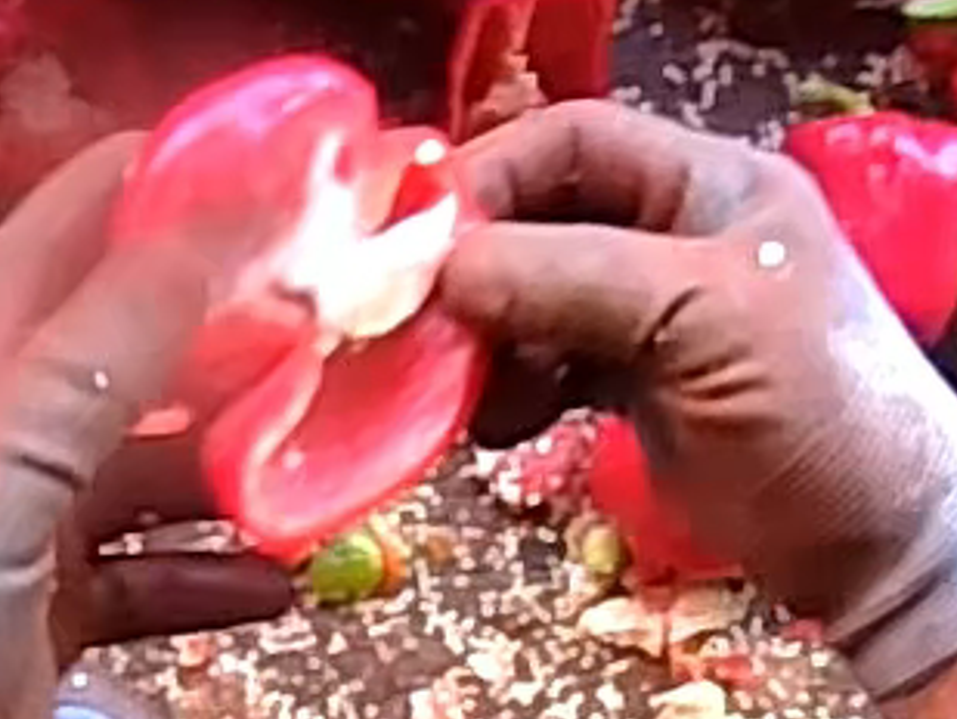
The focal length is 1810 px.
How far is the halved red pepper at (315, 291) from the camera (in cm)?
37.2
